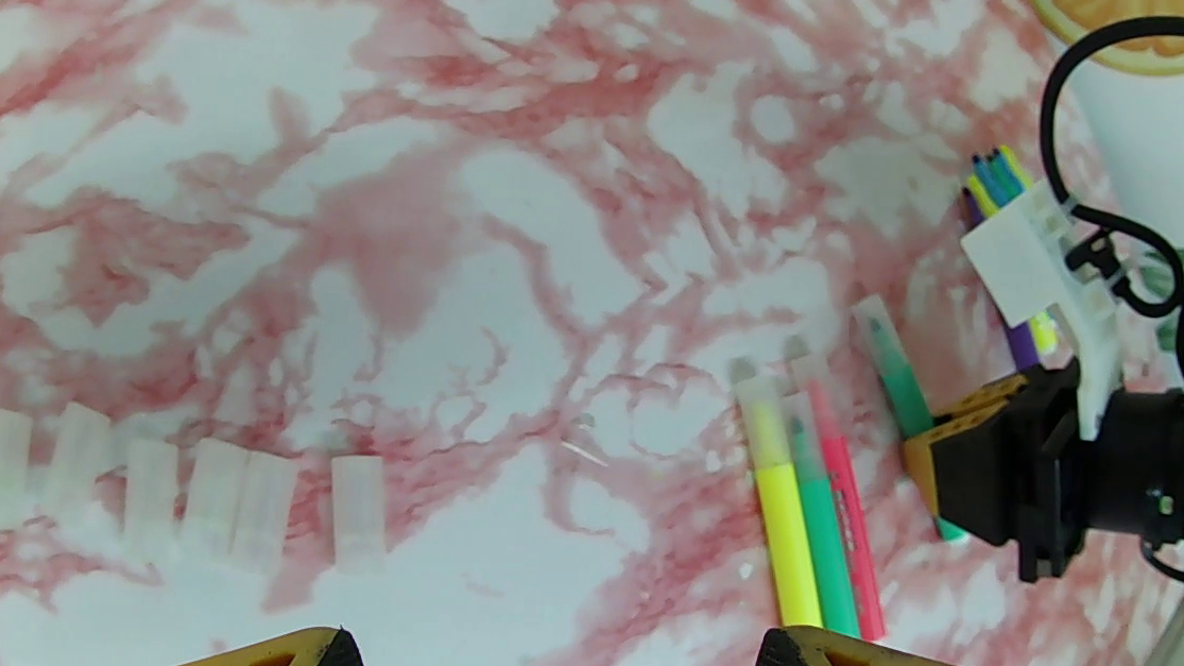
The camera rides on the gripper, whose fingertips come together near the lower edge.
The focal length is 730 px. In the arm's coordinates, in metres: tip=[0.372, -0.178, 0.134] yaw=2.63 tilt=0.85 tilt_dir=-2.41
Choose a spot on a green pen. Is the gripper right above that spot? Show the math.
Green pen: at (817, 495)
Spot straight below the gripper: (374, 585)
Gap right in the picture ≈ 0.166 m
Gap up in the picture ≈ 0.028 m
Picture right, in the arm's axes = (cos(yaw), sin(yaw)) = (cos(2.63), sin(2.63)) = (-0.872, 0.490)
Picture up, in the arm's axes = (-sin(yaw), cos(yaw)) = (-0.490, -0.872)
Move = gap right · picture right + gap up · picture up = 0.166 · (-0.872, 0.490) + 0.028 · (-0.490, -0.872) = (-0.158, 0.057) m
Goal = tip + move = (0.372, -0.178) + (-0.158, 0.057) = (0.214, -0.121) m
Distance to move = √((-0.158)² + 0.057²) = 0.168 m
Lined up (within 0.02 m)? 0.168 ≥ 0.02, so no
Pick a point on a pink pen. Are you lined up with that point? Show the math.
Pink pen: at (808, 374)
Spot straight below the gripper: (374, 585)
Gap right in the picture ≈ 0.170 m
Gap up in the picture ≈ 0.078 m
Picture right, in the arm's axes = (cos(yaw), sin(yaw)) = (cos(2.63), sin(2.63)) = (-0.872, 0.490)
Picture up, in the arm's axes = (-sin(yaw), cos(yaw)) = (-0.490, -0.872)
Move = gap right · picture right + gap up · picture up = 0.170 · (-0.872, 0.490) + 0.078 · (-0.490, -0.872) = (-0.186, 0.015) m
Goal = tip + move = (0.372, -0.178) + (-0.186, 0.015) = (0.186, -0.163) m
Distance to move = √((-0.186)² + 0.015²) = 0.187 m
Lined up (within 0.02 m)? 0.187 ≥ 0.02, so no
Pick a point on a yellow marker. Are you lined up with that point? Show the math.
Yellow marker: at (766, 430)
Spot straight below the gripper: (374, 585)
Gap right in the picture ≈ 0.143 m
Gap up in the picture ≈ 0.054 m
Picture right, in the arm's axes = (cos(yaw), sin(yaw)) = (cos(2.63), sin(2.63)) = (-0.872, 0.490)
Picture up, in the arm's axes = (-sin(yaw), cos(yaw)) = (-0.490, -0.872)
Move = gap right · picture right + gap up · picture up = 0.143 · (-0.872, 0.490) + 0.054 · (-0.490, -0.872) = (-0.151, 0.023) m
Goal = tip + move = (0.372, -0.178) + (-0.151, 0.023) = (0.221, -0.155) m
Distance to move = √((-0.151)² + 0.023²) = 0.153 m
Lined up (within 0.02 m)? 0.153 ≥ 0.02, so no
